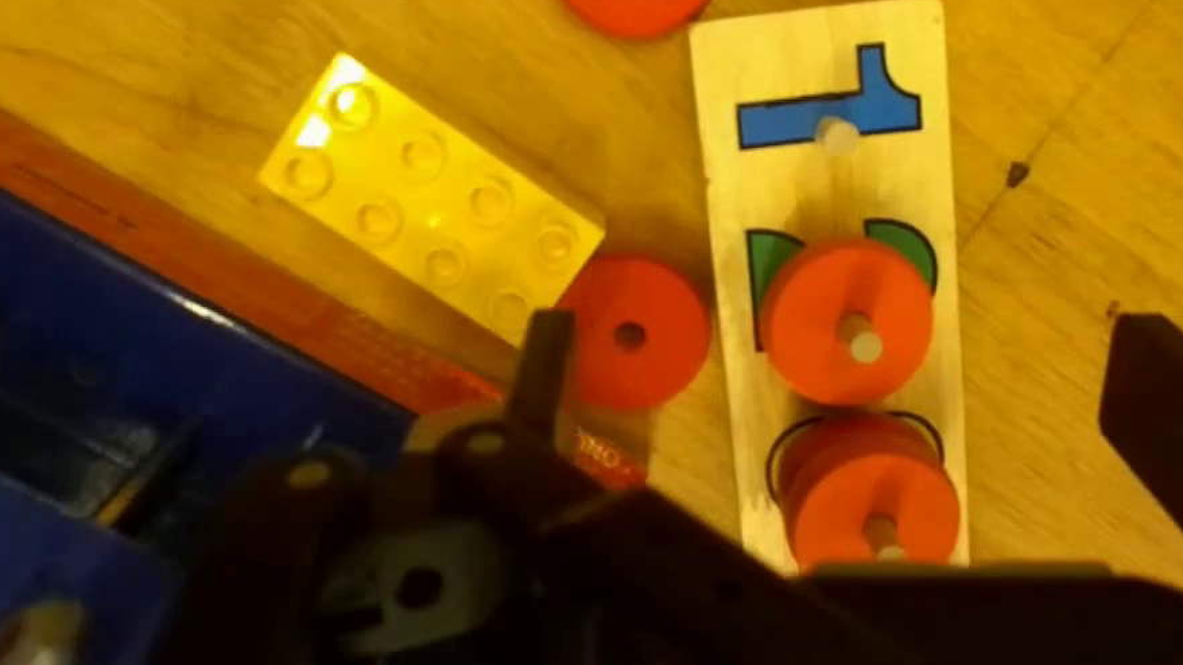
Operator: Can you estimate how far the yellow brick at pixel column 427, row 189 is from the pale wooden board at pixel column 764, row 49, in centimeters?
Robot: 7.3 centimeters
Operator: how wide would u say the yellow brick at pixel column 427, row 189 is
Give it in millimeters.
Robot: 31 millimeters
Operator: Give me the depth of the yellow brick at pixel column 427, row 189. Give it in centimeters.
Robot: 19.4 centimeters
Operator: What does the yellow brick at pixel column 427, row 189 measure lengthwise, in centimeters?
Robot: 6.2 centimeters
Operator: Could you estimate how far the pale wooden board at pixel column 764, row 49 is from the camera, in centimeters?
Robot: 19.9 centimeters
